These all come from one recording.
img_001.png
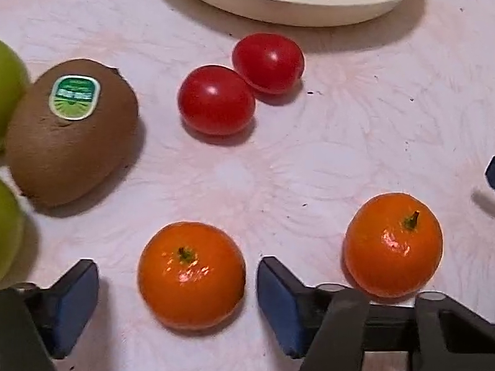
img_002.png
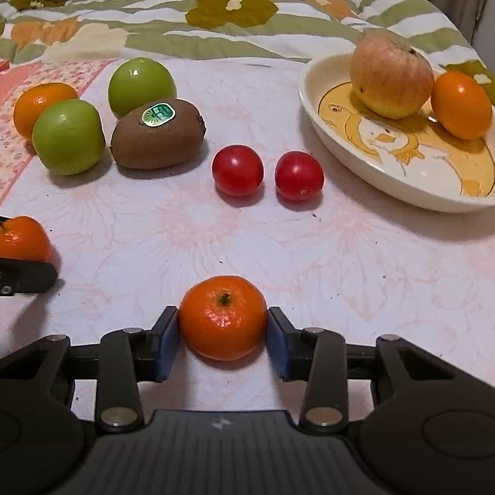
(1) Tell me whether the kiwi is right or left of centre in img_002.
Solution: Left
